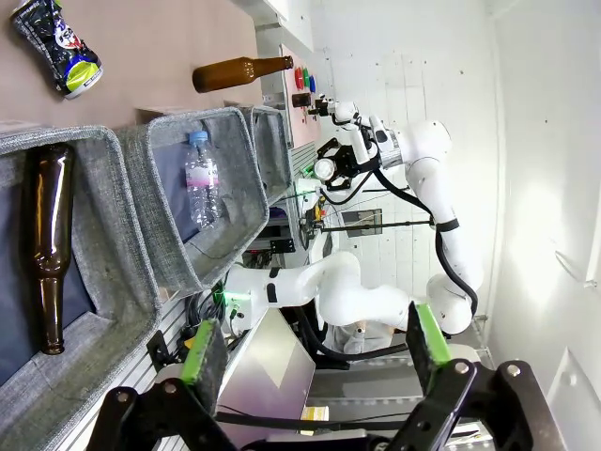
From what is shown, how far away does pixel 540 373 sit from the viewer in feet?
7.46

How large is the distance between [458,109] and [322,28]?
159.2 centimetres

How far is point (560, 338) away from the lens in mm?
2019

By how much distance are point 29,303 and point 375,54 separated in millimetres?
3443

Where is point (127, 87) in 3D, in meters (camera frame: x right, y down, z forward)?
(-0.244, -0.201, 0.404)

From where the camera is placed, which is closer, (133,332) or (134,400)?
(134,400)

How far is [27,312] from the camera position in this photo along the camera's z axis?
0.800ft

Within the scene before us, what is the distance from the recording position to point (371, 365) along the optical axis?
3.51 m

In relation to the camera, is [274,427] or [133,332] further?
[274,427]

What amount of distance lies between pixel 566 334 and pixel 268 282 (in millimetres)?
2413

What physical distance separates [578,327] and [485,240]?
5.655 feet

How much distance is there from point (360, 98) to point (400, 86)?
0.43 m

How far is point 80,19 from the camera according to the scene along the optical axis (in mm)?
293

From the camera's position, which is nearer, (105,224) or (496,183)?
(105,224)

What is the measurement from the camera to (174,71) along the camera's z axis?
0.52m

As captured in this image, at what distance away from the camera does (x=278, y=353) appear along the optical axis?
113.7 centimetres

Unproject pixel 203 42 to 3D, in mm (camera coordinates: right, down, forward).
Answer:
(-206, -397, 620)

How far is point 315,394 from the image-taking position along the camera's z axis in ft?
10.77

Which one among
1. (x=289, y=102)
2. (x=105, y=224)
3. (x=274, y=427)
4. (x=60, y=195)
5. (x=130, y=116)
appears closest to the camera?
(x=60, y=195)

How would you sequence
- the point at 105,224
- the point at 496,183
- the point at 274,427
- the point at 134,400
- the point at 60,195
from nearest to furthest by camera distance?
the point at 134,400
the point at 60,195
the point at 105,224
the point at 274,427
the point at 496,183

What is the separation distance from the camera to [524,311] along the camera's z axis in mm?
2704

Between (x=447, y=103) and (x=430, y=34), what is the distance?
732 millimetres

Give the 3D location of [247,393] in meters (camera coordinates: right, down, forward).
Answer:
(-0.153, 0.462, 0.886)
